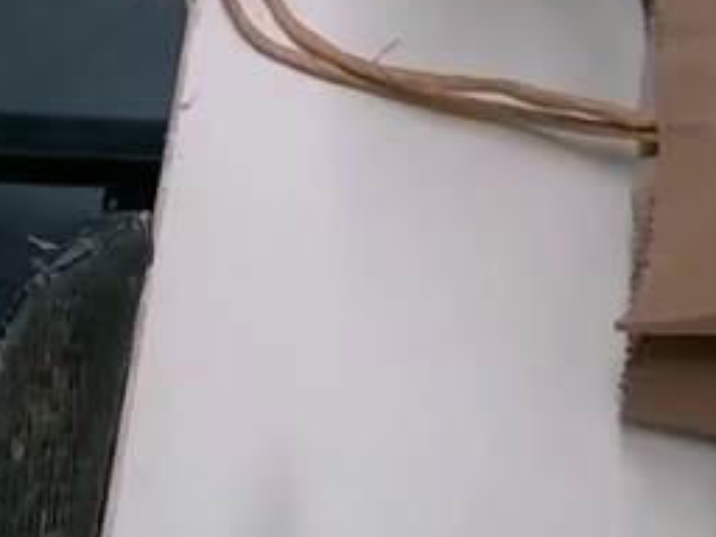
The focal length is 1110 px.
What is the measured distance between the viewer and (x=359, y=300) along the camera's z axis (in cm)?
21.3

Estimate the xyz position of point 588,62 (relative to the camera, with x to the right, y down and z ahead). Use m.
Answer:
(0.053, -0.047, 0.245)

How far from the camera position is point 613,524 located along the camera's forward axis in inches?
7.60

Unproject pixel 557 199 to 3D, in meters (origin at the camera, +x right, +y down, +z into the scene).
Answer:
(0.041, -0.014, 0.226)

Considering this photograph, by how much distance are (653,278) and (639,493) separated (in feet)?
0.124

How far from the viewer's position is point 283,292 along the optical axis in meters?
0.213

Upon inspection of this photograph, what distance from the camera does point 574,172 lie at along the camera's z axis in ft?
0.752

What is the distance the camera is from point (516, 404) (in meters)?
0.203

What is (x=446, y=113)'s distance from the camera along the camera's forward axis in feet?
0.772

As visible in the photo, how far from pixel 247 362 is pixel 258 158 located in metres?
0.046

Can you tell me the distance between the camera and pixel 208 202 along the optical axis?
22.1 centimetres

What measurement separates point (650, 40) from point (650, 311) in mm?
84

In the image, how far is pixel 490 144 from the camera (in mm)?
232

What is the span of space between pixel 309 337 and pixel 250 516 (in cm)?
3.5

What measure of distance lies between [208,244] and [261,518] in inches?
2.14

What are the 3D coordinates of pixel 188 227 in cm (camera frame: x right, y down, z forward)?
(-3.3, -0.8, 21.8)

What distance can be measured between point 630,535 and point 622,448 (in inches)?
0.61

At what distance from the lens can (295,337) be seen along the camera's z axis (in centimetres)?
20.8
